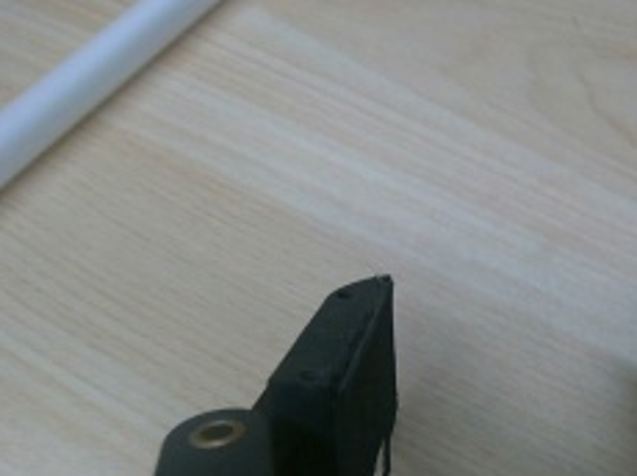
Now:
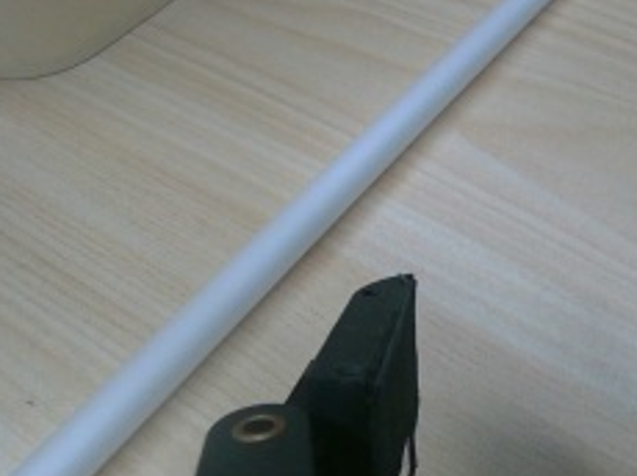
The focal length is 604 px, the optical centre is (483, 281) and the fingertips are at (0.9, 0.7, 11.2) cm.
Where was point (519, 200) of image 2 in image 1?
[315, 67]
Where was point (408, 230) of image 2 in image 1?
[194, 102]
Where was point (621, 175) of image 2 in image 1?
[427, 38]
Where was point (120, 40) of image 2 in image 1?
out of view
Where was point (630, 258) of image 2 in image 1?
[426, 117]
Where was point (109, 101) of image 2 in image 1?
out of view
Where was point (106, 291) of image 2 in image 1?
out of view
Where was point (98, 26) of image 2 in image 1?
out of view
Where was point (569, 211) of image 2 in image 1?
[367, 75]
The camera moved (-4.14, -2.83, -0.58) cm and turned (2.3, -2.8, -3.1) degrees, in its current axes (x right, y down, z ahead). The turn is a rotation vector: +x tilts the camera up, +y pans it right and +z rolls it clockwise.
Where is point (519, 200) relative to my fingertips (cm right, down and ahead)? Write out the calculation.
In image 1: (315, 67)
Lens distortion: small
Corrected for the turn = (315, 67) rotated by (-2.3, 2.8, 3.1) degrees = (359, 89)
Parallax in x = 359 − 519 = -160 px
Pixels from centre = 359 − 483 = -124 px
Depth = (focal length × move right − pixels from centre × move ahead) / parallax = (604 × (-4.14) − (-124) × (-0.58)) / (-160) = (-2500.56 − 71.92) / (-160) = -2572.48 / (-160) = 16.1 cm
Right of the camera = (x − centre x) × depth / focal length = (519 − 483) × 16.1 / 604 = 1.0 cm
Down from the camera = (y − centre y) × depth / focal length = (200 − 281) × 16.1 / 604 = -2.2 cm
Offset = (right, down, depth) − fingertips = (1.0, -2.2, 16.1) − (0.9, 0.7, 11.2) = (0.1, -2.9, 4.9) cm
Between the fingers? no
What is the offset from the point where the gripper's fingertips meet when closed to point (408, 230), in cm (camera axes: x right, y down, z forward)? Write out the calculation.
In image 1: (194, 102)
Lens distortion: small
Corrected for the turn = (194, 102) rotated by (-2.3, 2.8, 3.1) degrees = (242, 118)
Parallax in x = 242 − 408 = -166 px
Pixels from centre = 242 − 483 = -241 px
Depth = (focal length × move right − pixels from centre × move ahead) / parallax = (604 × (-4.14) − (-241) × (-0.58)) / (-166) = (-2500.56 − 139.78) / (-166) = -2640.34 / (-166) = 15.9 cm
Right of the camera = (x − centre x) × depth / focal length = (408 − 483) × 15.9 / 604 = -2.0 cm
Down from the camera = (y − centre y) × depth / focal length = (230 − 281) × 15.9 / 604 = -1.3 cm
Offset = (right, down, depth) − fingertips = (-2.0, -1.3, 15.9) − (0.9, 0.7, 11.2) = (-2.9, -2.0, 4.7) cm
Between the fingers? no
